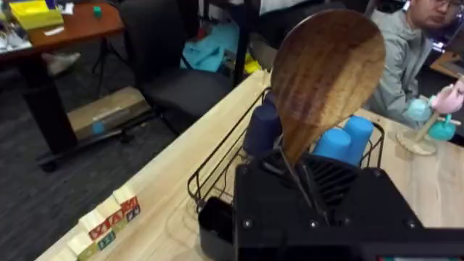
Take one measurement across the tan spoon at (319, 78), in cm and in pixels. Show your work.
Actual size ~ 6.9 cm
Edge pixels: (285, 39), (350, 114)
Size in pixels = sqrt((350 - 285)**2 + (114 - 39)**2) = 99 px
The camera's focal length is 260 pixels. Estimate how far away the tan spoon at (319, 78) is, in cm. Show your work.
Distance from the camera = focal length * actual size / size in pixels = 260 * 6.9 / 99 = 18.1 cm
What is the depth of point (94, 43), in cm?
280.7
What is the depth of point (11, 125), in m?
1.833
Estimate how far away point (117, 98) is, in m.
1.944
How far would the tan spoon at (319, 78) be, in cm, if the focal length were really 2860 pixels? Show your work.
Distance from the camera = focal length * actual size / size in pixels = 2860 * 6.9 / 99 = 199.3 cm
